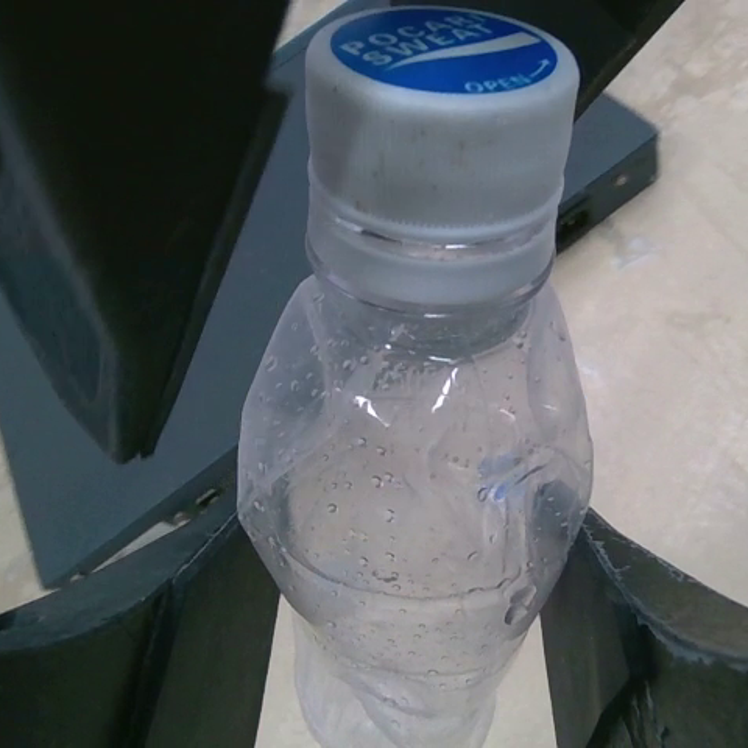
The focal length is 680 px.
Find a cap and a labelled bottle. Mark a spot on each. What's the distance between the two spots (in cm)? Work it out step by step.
Cap: pixel (440, 84), depth ~ 6.6 cm
Labelled bottle: pixel (416, 451), depth ~ 9.0 cm
Offset in the image plane ~ 3.9 cm
Depth offset = 9.0 - 6.6 = 2.4 cm
Straight-line distance = sqrt(offset in the image plane**2 + depth offset**2) = sqrt(3.9**2 + 2.4**2) = 4.6 cm
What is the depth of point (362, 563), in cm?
9.8
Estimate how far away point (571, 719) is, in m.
0.106
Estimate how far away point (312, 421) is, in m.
0.092
